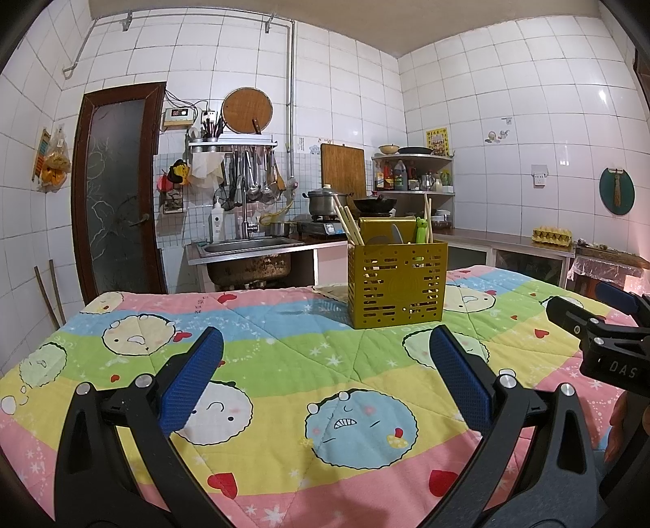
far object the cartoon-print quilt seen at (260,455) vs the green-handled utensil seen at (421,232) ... The green-handled utensil
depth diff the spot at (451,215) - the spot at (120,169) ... 0.934 m
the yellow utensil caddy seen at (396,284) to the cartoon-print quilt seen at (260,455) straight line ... 0.292 m
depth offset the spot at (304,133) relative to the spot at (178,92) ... 0.552 m
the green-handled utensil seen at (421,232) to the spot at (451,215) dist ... 1.923 m
